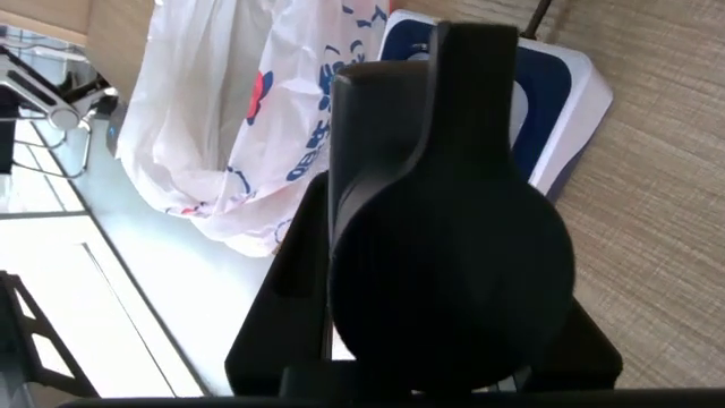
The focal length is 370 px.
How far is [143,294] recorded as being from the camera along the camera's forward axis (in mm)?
2043

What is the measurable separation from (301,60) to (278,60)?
0.040 feet

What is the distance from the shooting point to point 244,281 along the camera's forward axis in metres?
1.512

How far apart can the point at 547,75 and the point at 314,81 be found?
0.383ft

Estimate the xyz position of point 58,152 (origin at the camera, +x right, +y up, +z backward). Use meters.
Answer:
(-2.256, 0.365, -2.736)

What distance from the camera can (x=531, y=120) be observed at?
138 mm

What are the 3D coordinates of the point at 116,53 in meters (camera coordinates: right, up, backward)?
(-0.344, 0.207, -0.516)

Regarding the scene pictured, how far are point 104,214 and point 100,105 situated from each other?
2.980ft

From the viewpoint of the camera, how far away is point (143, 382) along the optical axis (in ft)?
5.687

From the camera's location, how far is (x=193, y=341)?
68.24 inches

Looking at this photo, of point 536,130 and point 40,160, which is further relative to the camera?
point 40,160

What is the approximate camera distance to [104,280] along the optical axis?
2.093m

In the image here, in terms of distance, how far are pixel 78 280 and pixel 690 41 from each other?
8.503 ft

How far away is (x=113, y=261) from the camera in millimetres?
2205

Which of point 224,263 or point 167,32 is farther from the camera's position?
point 224,263

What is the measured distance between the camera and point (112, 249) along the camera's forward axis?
7.426ft

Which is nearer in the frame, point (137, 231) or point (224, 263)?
point (224, 263)

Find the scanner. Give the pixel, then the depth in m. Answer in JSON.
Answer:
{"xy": [568, 96], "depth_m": 0.131}
